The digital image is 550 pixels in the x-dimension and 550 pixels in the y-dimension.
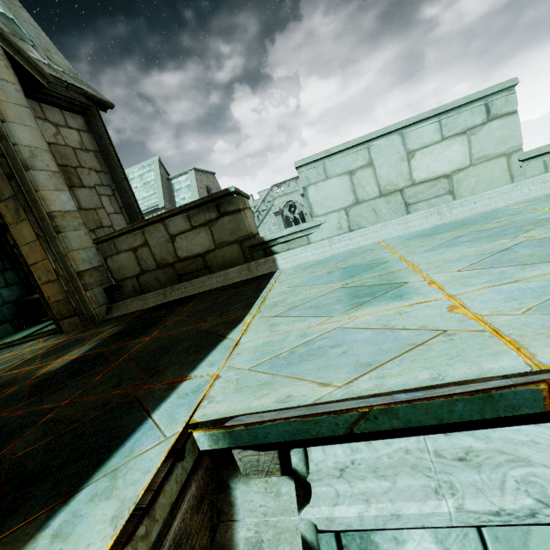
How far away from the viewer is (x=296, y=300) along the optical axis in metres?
2.26

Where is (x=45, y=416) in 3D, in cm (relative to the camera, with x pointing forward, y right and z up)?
(169, -141, -87)

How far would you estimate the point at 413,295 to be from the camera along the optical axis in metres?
1.64

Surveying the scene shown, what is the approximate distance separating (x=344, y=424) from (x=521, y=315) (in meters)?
0.86

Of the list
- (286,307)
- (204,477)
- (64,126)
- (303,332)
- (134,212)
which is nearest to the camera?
(204,477)

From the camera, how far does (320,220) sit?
3748 mm

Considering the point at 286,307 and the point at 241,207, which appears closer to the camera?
the point at 286,307

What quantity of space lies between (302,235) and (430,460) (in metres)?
3.07

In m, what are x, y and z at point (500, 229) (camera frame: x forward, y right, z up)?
(2.29, 1.88, 0.38)

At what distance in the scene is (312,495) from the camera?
1121 mm

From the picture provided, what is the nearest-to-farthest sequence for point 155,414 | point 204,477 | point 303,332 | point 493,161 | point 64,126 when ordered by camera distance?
point 204,477 < point 155,414 < point 303,332 < point 493,161 < point 64,126

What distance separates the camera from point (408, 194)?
3.46 m

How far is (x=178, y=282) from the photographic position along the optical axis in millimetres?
4383

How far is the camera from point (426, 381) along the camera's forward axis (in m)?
0.96

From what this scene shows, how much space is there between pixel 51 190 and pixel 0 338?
4.60 m

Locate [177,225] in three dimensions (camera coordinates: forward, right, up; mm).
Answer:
(4129, -1464, 742)

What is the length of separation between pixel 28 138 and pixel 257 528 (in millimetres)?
5666

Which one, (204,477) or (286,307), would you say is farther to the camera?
(286,307)

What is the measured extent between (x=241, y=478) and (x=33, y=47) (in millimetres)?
8663

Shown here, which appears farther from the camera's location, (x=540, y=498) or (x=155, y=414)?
(x=155, y=414)

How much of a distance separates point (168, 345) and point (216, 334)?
1.48ft

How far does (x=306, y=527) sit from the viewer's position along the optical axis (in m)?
1.06

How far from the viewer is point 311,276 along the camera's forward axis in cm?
285
